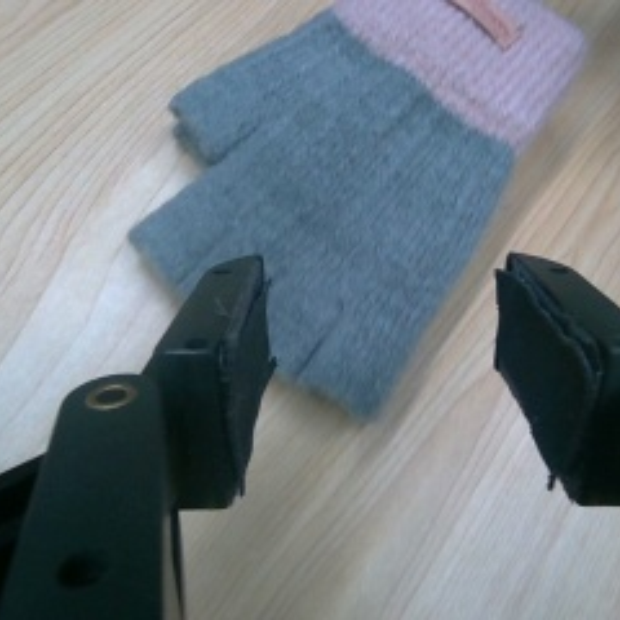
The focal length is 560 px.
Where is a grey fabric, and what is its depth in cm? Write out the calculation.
Location: (355, 187)
Endpoints: (176, 98), (444, 296)
Size in pixels = sqrt((444 - 176)^2 + (296 - 98)^2) = 333 px
Physical size ≈ 10.9 cm
Depth = focal length * physical size / size in pixels = 560 * 10.9 / 333 = 18.3 cm
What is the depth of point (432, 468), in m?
0.165
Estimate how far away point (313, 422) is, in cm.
16.6
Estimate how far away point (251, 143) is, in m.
0.181
